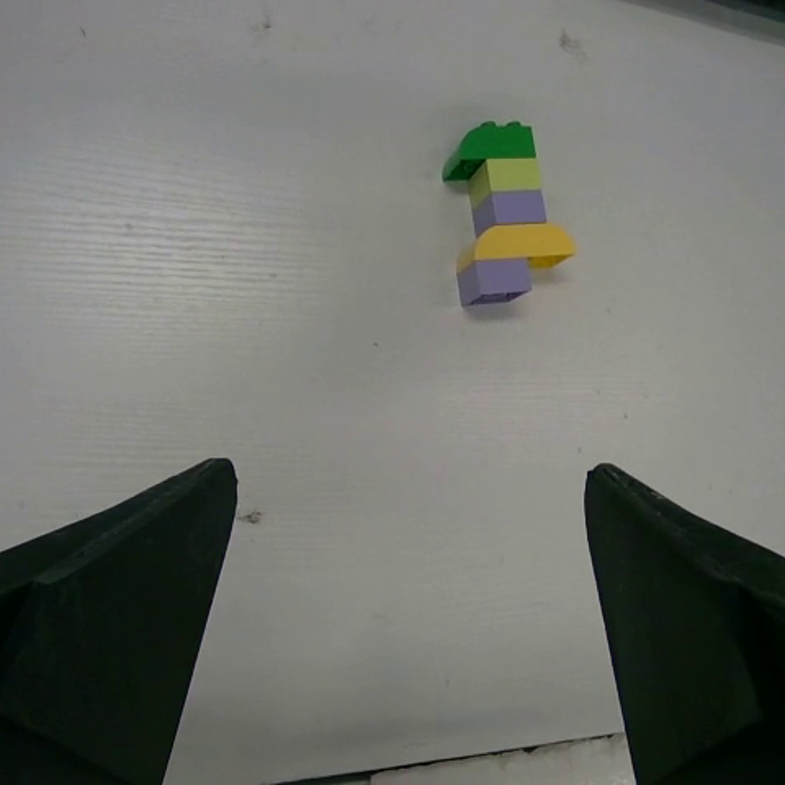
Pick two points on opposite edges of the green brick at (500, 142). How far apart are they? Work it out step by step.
True size ≈ 5.0 cm
Endpoints: (447, 160), (531, 133)
Apparent size = sqrt((531 - 447)^2 + (160 - 133)^2) = 88 px
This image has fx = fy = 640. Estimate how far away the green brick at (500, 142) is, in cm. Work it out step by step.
Depth = focal length * true size / apparent size = 640 * 5.0 / 88 = 36.4 cm
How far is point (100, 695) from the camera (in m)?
0.090
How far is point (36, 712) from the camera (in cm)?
7.6
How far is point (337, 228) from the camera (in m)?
0.357
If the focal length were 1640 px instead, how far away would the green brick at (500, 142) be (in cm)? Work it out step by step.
Depth = focal length * true size / apparent size = 1640 * 5.0 / 88 = 93.2 cm
